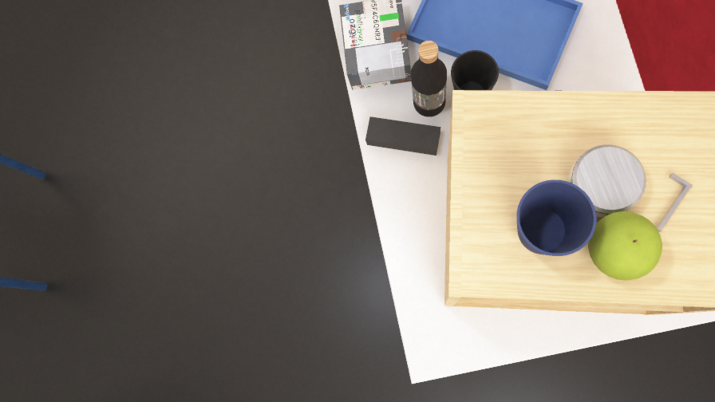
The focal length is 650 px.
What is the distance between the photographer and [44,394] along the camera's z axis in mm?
2068

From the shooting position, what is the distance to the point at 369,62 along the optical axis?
1159mm

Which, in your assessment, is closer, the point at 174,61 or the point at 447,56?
the point at 447,56

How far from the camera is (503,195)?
82.0cm

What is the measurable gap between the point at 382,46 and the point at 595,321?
1.977 feet

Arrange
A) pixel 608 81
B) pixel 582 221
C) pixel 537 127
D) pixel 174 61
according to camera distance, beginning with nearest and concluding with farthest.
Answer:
pixel 582 221 < pixel 537 127 < pixel 608 81 < pixel 174 61

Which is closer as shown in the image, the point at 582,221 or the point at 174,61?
the point at 582,221

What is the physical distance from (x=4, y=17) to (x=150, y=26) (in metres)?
0.561

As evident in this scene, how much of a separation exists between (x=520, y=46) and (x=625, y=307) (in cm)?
52.7

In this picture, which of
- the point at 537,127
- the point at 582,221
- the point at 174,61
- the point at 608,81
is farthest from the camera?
the point at 174,61

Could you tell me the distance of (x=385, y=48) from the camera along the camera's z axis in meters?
1.161

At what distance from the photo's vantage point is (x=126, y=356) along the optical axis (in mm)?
2061

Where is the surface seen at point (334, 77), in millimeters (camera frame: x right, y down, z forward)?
(-76, -410, 2163)

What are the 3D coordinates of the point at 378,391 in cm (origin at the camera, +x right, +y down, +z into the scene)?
(6.3, 57.1, 195.3)

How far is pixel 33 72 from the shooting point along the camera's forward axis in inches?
90.45

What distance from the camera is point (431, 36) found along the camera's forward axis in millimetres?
1235

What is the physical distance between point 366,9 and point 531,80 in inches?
12.82

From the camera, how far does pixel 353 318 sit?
2.003 meters

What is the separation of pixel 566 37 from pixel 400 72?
0.309 m

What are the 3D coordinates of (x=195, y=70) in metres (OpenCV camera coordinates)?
(-0.553, -0.447, 2.226)

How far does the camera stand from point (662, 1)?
1468mm

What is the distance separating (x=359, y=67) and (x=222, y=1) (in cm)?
128.6

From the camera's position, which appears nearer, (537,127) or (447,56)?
(537,127)
